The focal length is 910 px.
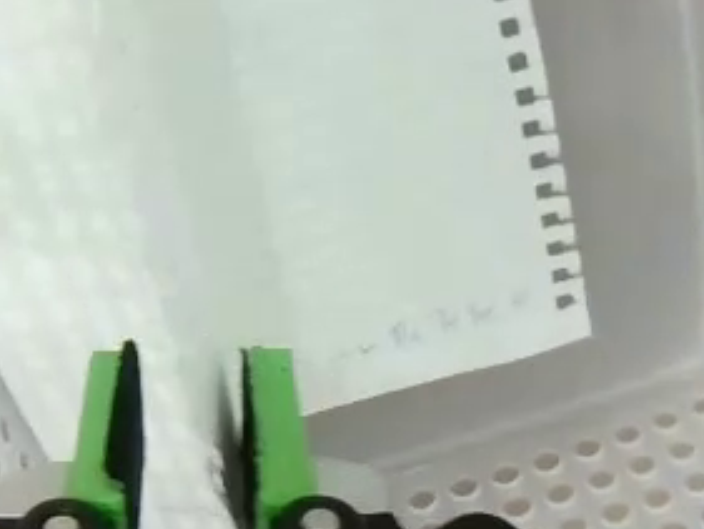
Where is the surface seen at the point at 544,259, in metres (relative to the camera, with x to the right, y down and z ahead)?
(0.049, -0.001, 0.228)

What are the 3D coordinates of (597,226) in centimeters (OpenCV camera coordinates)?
(6.2, -0.8, 22.6)

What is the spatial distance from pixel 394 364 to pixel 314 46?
0.089 metres

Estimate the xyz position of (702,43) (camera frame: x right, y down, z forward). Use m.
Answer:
(0.084, -0.049, 0.201)

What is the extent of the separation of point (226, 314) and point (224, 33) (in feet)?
0.233

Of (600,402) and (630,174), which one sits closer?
(630,174)

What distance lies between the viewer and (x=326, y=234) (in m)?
0.214

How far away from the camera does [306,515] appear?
10.7 cm

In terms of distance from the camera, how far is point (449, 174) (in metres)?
0.211

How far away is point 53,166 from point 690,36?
150 millimetres

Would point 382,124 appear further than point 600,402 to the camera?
No

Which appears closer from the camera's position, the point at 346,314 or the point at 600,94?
the point at 600,94

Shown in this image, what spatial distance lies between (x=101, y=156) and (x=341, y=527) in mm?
118

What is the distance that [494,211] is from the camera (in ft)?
0.716

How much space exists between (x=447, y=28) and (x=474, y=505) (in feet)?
0.422

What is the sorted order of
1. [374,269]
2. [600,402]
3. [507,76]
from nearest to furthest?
[507,76] < [374,269] < [600,402]

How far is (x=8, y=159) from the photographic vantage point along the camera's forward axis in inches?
7.53

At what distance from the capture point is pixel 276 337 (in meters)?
0.228

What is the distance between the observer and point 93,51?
182mm

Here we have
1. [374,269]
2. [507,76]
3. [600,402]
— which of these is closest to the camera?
[507,76]

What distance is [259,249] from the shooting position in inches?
8.40

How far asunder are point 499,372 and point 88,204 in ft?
0.386

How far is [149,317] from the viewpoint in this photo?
0.718 ft
